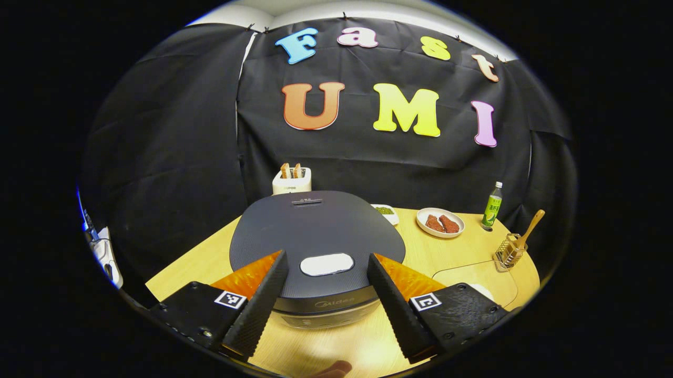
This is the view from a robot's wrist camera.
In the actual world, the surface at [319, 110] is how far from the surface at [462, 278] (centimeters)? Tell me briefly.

Straight-line distance, the surface at [319, 110] to the surface at [462, 278]: 93.4 cm.

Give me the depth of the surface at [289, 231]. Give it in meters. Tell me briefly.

From the lens, the surface at [289, 231] is about 0.191 m away.

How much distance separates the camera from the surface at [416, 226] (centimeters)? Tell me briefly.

From where the picture was taken, the surface at [416, 226] is about 54.7 cm away.

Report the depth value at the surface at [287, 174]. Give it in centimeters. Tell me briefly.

The estimated depth of the surface at [287, 174] from the camera is 54.6 cm.

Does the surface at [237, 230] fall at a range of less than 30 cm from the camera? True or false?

True.

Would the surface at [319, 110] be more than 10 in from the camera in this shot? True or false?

True.

